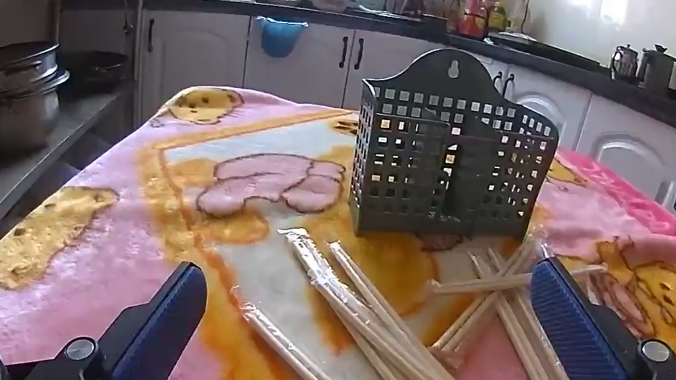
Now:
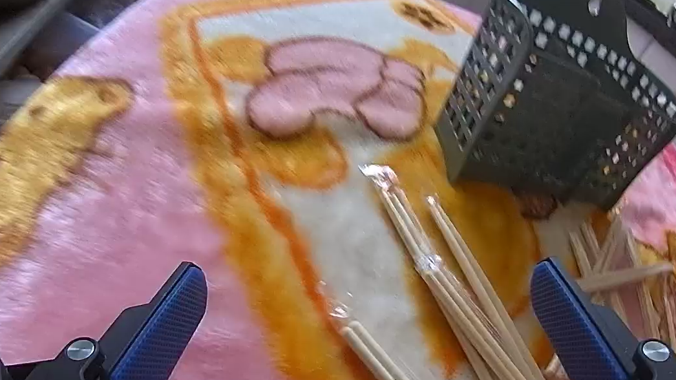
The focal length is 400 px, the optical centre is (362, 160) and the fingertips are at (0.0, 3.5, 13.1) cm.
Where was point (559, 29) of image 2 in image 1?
[428, 99]
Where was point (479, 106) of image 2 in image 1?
[361, 172]
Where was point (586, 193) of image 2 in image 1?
[491, 226]
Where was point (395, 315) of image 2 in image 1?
[296, 314]
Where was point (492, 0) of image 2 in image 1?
[363, 92]
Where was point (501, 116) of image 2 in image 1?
[376, 174]
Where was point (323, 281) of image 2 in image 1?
[241, 295]
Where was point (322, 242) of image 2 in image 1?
[244, 274]
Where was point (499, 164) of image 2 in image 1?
[393, 213]
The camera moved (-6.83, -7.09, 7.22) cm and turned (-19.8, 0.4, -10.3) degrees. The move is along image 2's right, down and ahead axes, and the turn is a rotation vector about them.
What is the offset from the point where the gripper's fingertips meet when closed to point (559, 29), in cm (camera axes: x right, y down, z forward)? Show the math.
Match in image 1: (428, 99)
Lens distortion: too large to triangulate
Depth ≈ 26.7 cm
Right of the camera ≈ 15.1 cm
Down from the camera ≈ -10.0 cm
From the fingertips = (right, down, depth) − fingertips = (15.1, -10.0, 26.7) − (0.0, 3.5, 13.1) = (15.1, -13.5, 13.6) cm
Between the fingers? no
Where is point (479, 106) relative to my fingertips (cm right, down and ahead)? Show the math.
Match in image 1: (361, 172)
Lens distortion: small
With the camera's turn undone = (361, 172) rotated by (19.8, -0.4, 10.3) degrees = (369, 30)
Parallax in x = 369 − 479 = -110 px
Pixels from centre = 369 − 362 = 7 px
Depth = (focal length × move right − pixels from centre × move ahead) / parallax = (400 × (-6.83) − 7 × 7.22) / (-110) = (-2732 − 50.54) / (-110) = -2782.54 / (-110) = 25.3 cm
Right of the camera ≈ 7.7 cm
Down from the camera ≈ -3.5 cm
From the fingertips = (right, down, depth) − fingertips = (7.7, -3.5, 25.3) − (0.0, 3.5, 13.1) = (7.7, -7.0, 12.2) cm
Between the fingers? no
